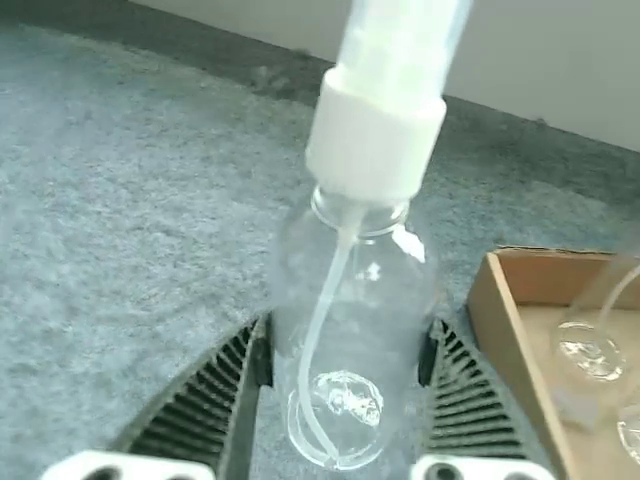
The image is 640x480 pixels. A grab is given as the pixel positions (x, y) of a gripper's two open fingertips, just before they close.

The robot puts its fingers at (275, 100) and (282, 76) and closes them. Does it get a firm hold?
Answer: Yes

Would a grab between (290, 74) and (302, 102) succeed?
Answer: No

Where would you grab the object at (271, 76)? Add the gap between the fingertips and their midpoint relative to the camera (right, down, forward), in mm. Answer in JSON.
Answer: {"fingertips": [[237, 82], [309, 89]], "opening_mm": 65, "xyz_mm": [-53, -141, 412]}

